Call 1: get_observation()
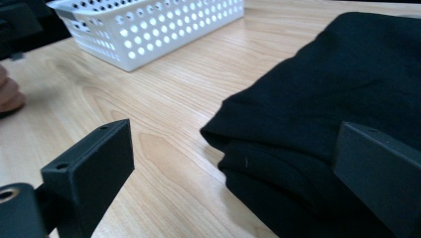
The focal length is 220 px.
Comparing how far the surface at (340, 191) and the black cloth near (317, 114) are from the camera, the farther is the black cloth near (317, 114).
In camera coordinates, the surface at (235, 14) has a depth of 0.407 metres.
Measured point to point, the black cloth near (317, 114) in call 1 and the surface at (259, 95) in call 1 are 0.044 metres apart.
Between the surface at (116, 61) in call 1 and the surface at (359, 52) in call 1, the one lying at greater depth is the surface at (116, 61) in call 1.
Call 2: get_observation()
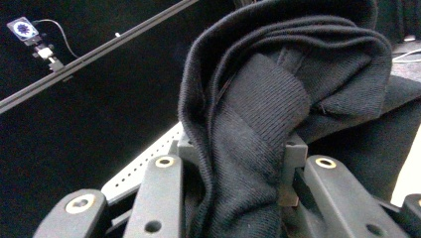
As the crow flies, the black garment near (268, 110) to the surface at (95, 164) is 1.298 metres.
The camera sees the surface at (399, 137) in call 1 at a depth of 0.105 metres.
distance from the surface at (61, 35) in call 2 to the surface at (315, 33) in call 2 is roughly 1.159 metres
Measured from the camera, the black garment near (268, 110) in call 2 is 0.077 metres away.
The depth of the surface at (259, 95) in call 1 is 0.159 metres.
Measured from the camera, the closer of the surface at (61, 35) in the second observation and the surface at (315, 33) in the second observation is the surface at (315, 33) in the second observation.
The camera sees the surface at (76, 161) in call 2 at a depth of 1.117 metres.
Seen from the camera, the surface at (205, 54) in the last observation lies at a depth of 0.086 metres.
